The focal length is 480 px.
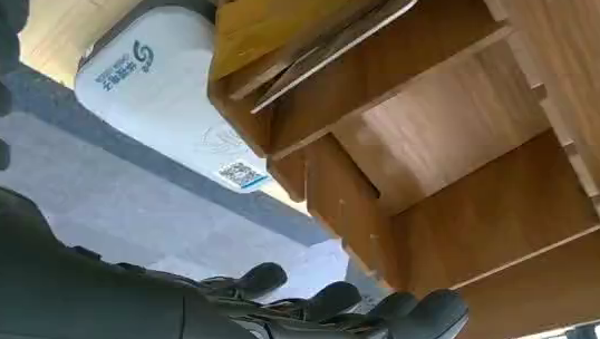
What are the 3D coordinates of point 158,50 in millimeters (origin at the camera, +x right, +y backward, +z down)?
(-63, -225, -54)

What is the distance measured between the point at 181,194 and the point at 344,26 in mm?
1690

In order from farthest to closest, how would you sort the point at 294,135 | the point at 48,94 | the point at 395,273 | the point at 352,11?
the point at 48,94, the point at 395,273, the point at 294,135, the point at 352,11

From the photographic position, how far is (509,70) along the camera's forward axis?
8.08 inches

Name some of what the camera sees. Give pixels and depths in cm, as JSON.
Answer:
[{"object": "white card sensor", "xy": [158, 81], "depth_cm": 23.8}]

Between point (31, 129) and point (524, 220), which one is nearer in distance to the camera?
point (524, 220)

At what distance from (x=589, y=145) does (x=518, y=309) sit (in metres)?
0.085

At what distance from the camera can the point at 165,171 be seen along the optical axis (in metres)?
1.662

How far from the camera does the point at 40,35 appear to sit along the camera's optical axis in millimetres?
251

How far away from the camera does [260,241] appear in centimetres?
211.9

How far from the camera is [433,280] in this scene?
0.229 metres

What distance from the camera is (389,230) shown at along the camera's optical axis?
0.842 feet

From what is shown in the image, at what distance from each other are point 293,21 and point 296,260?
217.5 centimetres

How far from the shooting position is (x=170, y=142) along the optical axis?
275mm

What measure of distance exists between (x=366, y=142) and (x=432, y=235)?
5.8 centimetres

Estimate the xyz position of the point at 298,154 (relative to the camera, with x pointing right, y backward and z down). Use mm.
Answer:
(0, -218, -7)

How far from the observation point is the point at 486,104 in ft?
0.711

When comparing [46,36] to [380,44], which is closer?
[380,44]
